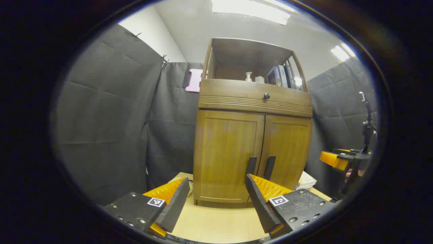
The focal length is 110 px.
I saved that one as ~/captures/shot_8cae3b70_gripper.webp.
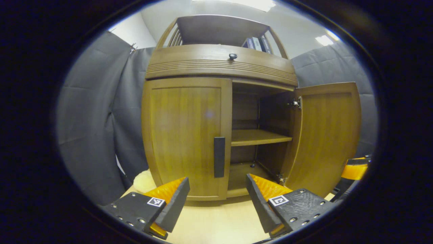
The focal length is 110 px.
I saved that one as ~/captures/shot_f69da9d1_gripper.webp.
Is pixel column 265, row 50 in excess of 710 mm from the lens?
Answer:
No.
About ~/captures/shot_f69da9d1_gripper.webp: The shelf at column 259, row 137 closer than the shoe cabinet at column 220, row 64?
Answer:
No.
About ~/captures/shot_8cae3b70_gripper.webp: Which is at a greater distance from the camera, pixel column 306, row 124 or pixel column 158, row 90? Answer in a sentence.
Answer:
Comparing pixel column 158, row 90 and pixel column 306, row 124, the more distant object is pixel column 158, row 90.
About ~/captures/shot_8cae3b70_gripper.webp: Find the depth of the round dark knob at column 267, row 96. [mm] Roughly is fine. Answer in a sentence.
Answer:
The depth at the round dark knob at column 267, row 96 is 423 mm.
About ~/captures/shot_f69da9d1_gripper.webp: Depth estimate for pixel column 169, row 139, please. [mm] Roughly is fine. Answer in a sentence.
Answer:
The camera is separated from pixel column 169, row 139 by 308 mm.
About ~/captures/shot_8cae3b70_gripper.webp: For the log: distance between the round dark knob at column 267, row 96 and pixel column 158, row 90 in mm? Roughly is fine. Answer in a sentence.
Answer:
A string stretched from the round dark knob at column 267, row 96 to pixel column 158, row 90 would measure 1060 mm.
